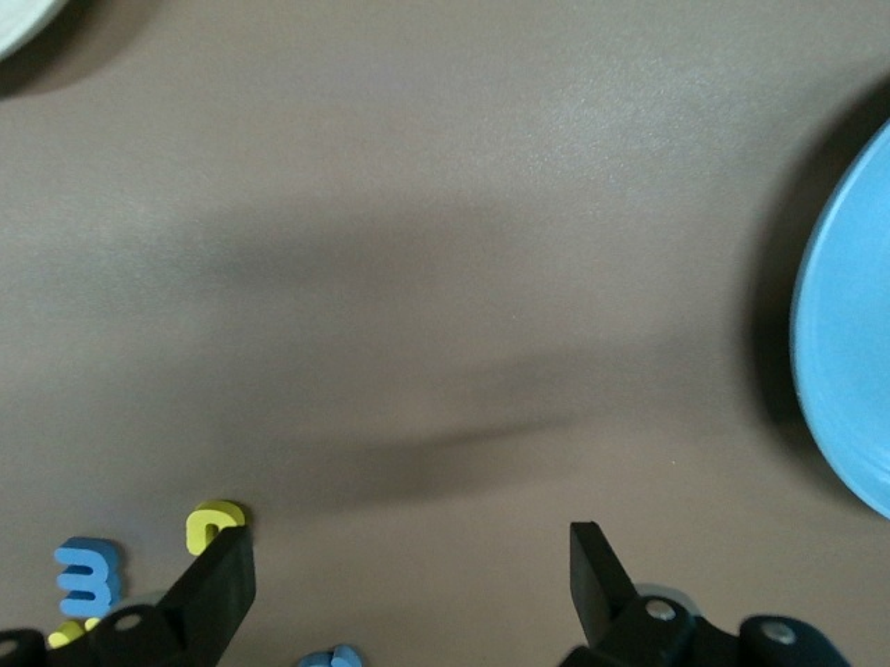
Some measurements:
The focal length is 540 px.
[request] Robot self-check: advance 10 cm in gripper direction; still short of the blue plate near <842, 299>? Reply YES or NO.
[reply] NO
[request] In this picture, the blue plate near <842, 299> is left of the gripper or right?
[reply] right
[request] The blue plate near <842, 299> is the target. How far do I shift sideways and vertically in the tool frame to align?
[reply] right: 16.2 cm; up: 6.9 cm
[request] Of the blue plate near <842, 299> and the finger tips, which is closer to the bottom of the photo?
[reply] the finger tips
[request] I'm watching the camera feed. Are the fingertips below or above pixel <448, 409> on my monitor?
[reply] below
